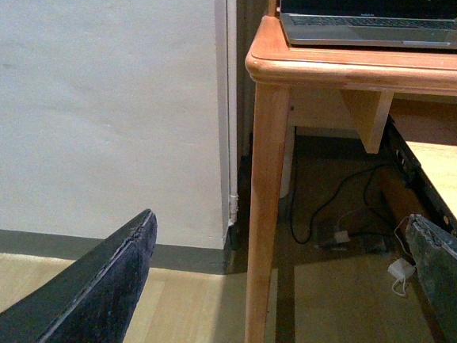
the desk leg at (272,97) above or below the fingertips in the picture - above
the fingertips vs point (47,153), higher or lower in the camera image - lower
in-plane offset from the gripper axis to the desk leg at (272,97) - 13mm right, 49mm down
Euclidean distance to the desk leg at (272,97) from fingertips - 265mm
